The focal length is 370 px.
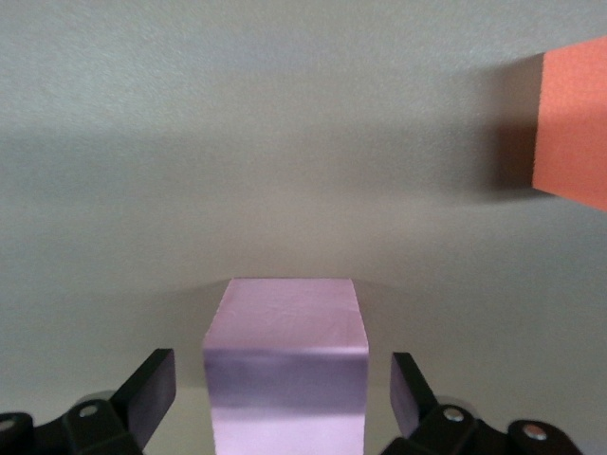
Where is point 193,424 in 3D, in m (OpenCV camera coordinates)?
(-0.067, 0.115, 0.217)

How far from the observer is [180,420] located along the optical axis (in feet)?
0.710

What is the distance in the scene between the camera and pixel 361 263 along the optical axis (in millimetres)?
185

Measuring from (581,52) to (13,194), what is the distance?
0.252 metres

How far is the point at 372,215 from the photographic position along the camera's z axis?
6.97 inches

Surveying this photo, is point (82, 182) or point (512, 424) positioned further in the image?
point (82, 182)

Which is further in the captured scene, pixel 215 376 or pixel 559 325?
pixel 559 325

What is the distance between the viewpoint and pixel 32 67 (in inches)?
6.26

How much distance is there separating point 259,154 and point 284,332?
0.264 ft

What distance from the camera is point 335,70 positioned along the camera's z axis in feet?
0.517

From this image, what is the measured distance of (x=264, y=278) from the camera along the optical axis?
7.37 inches

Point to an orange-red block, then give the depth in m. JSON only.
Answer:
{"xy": [574, 133], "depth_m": 0.140}

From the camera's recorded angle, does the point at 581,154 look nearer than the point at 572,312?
Yes

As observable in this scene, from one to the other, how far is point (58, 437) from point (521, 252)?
198mm

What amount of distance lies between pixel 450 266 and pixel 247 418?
0.118 meters

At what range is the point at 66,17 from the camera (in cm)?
15.3

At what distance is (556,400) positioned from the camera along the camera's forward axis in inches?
8.19

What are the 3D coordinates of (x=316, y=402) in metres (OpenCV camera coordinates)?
(0.004, 0.063, 0.134)
